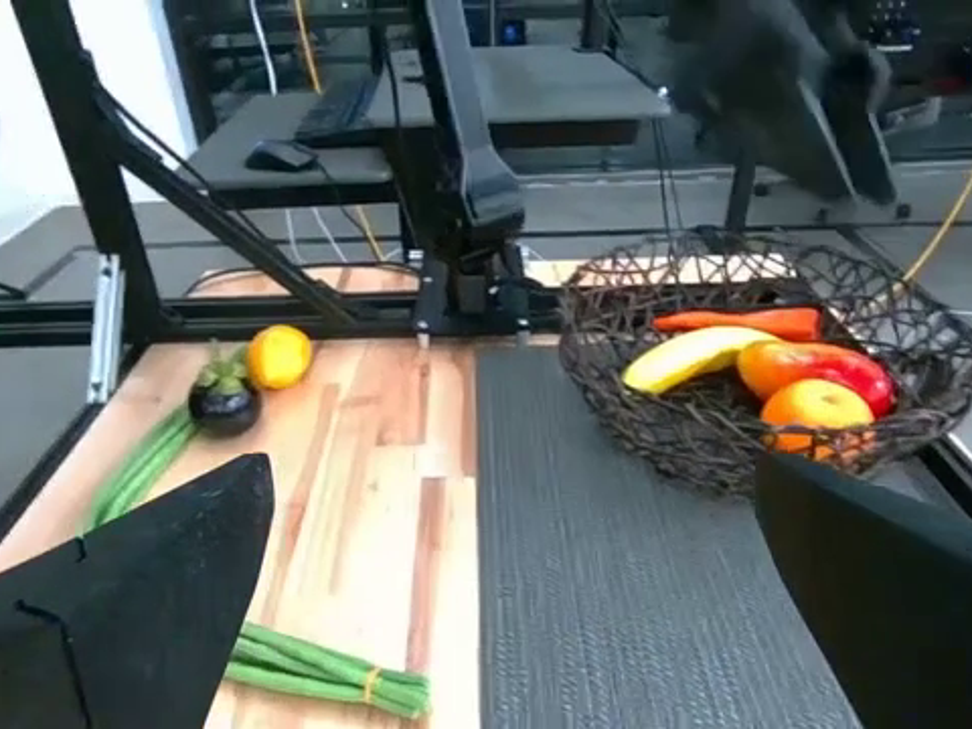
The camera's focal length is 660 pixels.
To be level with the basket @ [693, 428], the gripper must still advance 0.313 m.
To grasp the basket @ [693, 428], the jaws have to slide right.
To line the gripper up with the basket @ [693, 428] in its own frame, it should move 0.150 m to the right and 0.145 m down.
